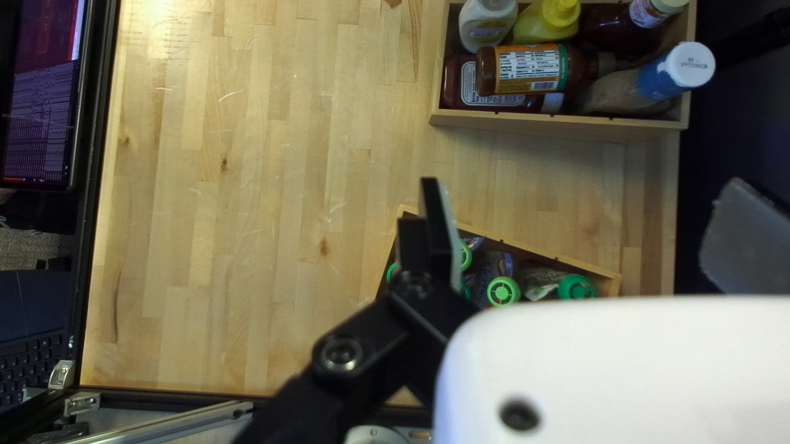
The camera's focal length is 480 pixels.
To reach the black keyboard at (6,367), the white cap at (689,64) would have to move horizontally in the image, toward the left.
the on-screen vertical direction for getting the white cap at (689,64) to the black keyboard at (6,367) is down
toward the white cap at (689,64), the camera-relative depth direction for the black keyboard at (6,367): closer
